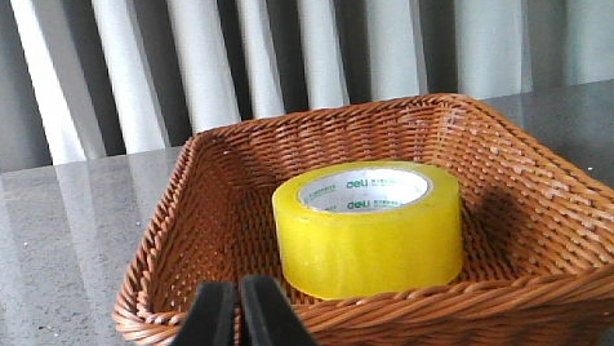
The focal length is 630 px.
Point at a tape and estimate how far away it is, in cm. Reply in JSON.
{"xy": [368, 229], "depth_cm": 33.3}
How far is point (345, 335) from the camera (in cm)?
25.1
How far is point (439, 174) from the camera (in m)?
0.384
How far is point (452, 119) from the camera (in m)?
0.525
